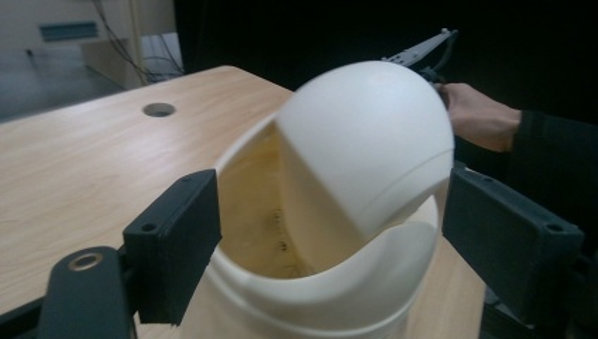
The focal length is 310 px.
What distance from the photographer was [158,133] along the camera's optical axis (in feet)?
1.453

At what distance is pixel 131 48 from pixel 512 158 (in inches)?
64.81

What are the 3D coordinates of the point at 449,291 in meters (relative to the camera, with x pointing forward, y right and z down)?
(0.311, 0.153, 0.124)

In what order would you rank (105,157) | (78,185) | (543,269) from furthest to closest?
(105,157) > (78,185) > (543,269)

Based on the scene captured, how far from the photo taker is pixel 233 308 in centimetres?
13.2

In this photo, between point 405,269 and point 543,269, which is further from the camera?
point 405,269

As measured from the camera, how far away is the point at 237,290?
12.9cm

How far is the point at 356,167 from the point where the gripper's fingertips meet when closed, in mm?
30

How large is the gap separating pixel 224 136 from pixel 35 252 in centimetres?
26.2

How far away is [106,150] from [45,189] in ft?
0.280

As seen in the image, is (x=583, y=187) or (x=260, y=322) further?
(x=583, y=187)

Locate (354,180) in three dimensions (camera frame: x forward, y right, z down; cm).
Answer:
(13.7, 2.5, 0.5)

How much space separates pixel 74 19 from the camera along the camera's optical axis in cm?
124.0

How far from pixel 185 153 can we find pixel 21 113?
143.3 cm

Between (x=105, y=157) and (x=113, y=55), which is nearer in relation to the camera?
(x=105, y=157)

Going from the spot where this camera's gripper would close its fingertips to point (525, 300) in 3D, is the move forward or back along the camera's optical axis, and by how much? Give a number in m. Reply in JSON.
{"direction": "back", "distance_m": 0.045}

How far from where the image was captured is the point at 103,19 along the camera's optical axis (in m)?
1.311

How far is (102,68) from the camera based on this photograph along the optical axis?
1726mm

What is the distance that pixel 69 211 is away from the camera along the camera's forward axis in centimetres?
31.2

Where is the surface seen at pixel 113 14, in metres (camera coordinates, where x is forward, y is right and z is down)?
(1.344, -0.823, -0.686)

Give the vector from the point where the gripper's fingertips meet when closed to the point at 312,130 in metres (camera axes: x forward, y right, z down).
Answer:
(0.038, -0.003, -0.027)

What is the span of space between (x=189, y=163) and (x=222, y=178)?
250 mm

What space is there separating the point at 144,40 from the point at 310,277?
1921 mm

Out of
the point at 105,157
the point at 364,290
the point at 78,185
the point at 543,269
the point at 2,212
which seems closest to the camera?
the point at 543,269

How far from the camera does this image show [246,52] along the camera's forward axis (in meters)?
1.568

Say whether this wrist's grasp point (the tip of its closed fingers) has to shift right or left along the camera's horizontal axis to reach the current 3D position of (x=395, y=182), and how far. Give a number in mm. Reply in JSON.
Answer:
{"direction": "right", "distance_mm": 32}

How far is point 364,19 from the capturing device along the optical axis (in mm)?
1071
